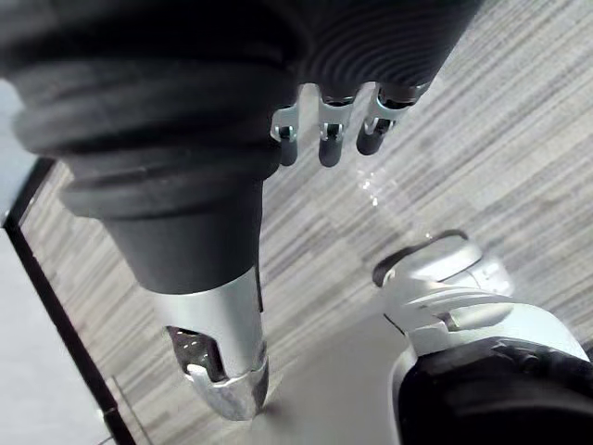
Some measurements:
Distance to point <136, 423> exceeds distance to point <434, 381> by how much? Round it.
Answer:
80 cm
does point <146, 266> exceed 3.2 cm in distance from the camera
Answer yes or no.
Answer:
yes
What distance separates point <434, 381> from point <307, 150>? Round it.
Answer:
54 cm
What's the straight distance from point <312, 79> over to point <136, 423>? Round it.
Answer:
123 cm
What's the distance to point <540, 144> from the camera position? Round it.
Answer:
47 cm
What's the camera depth reading for point <307, 150>? Round it.
Answer:
63 cm
Who is nearer to the camera, point <312, 79> or point <335, 183>?
Answer:
point <312, 79>
